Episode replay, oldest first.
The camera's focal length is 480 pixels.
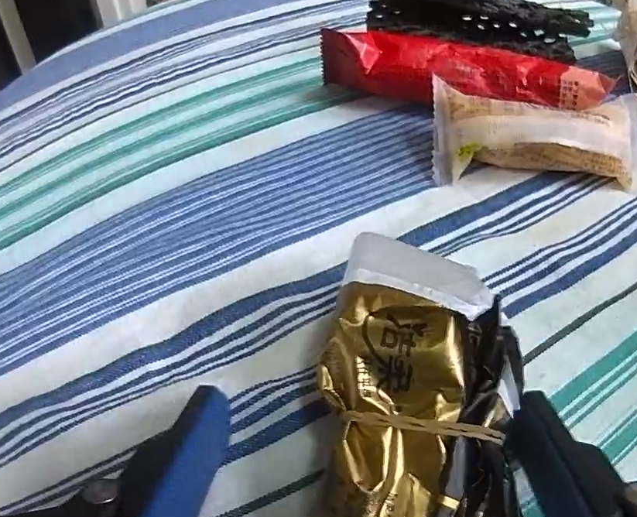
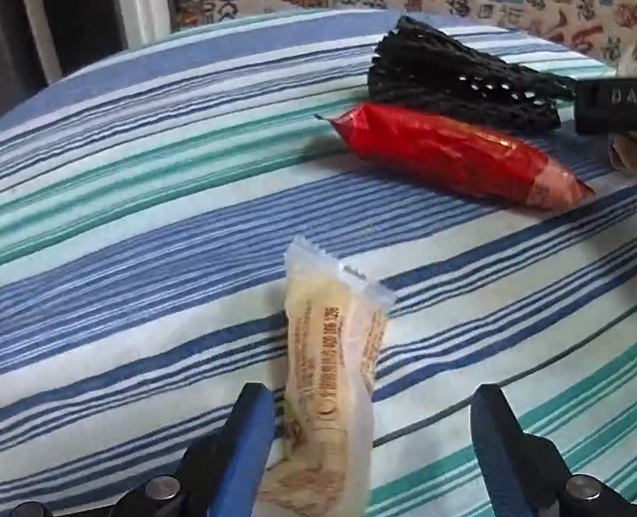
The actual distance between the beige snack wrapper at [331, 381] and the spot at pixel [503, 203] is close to 5.1 in.
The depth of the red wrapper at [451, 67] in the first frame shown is 7.1 in.
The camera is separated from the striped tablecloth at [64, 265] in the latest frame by 7.5 in.
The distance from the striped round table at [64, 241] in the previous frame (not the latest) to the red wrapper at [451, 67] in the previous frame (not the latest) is 6.6 in.
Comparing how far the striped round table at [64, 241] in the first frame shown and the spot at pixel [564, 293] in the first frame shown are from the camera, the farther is the striped round table at [64, 241] in the first frame shown.
